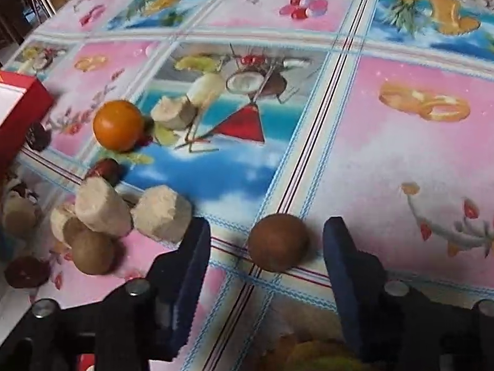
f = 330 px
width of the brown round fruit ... 3 cm.
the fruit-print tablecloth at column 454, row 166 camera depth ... 14 cm.
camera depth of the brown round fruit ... 12 cm.
